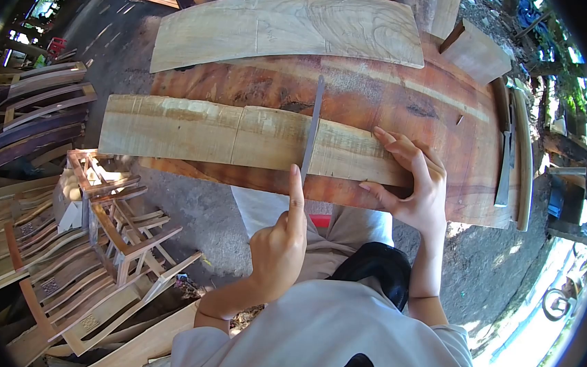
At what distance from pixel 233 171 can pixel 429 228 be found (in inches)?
11.16

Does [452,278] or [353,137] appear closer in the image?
[353,137]

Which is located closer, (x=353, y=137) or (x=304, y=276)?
(x=353, y=137)

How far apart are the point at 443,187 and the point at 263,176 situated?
241 millimetres

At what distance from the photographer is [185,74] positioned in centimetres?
29.8

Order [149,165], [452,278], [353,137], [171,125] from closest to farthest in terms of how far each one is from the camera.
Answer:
[353,137] < [171,125] < [149,165] < [452,278]

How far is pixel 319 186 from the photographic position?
286 millimetres

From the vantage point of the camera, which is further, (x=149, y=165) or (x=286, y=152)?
(x=149, y=165)

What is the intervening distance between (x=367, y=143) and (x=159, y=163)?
13.04 inches

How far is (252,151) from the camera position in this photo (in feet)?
0.89

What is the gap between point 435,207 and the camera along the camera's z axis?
212mm

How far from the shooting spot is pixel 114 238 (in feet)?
2.06

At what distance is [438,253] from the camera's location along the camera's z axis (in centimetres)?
26.5

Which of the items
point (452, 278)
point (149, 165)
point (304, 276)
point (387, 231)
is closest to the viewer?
point (149, 165)

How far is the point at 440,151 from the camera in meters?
0.26

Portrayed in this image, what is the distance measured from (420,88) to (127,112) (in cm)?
51.4

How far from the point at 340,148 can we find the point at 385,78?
0.460 ft

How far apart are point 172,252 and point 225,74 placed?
54.88 inches

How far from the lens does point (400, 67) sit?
0.26 m

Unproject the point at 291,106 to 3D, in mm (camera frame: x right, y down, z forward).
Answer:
(-3, -109, 284)

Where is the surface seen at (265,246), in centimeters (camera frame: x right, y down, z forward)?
(-3.1, 7.0, 22.9)

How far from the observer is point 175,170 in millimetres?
308

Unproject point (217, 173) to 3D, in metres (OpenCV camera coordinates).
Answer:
(-0.113, -0.015, 0.300)
